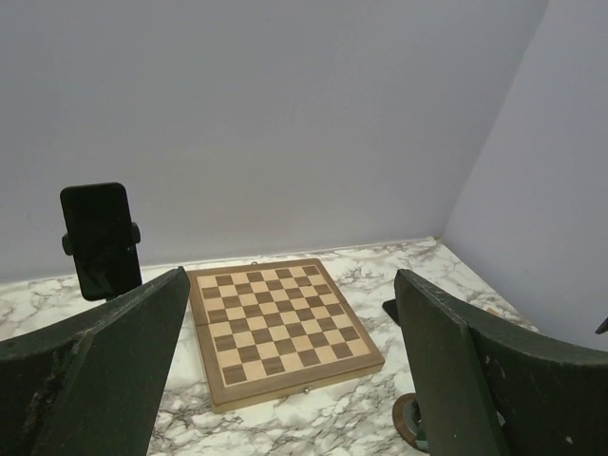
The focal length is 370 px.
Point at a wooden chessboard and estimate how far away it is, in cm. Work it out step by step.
Pixel: (279, 332)
Edge pixels: (199, 342), (352, 312)
Size in the image = sqrt((352 - 199)**2 + (342 - 312)**2) = 156 px
Physical size ~ 28.4 cm
Distance = focal length * physical size / size in the image = 370 * 28.4 / 156 = 67.4 cm
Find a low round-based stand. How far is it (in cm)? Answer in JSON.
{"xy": [406, 412], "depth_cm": 56.6}
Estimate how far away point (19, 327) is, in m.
0.572
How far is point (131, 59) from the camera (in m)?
0.541
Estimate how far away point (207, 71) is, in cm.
59.2
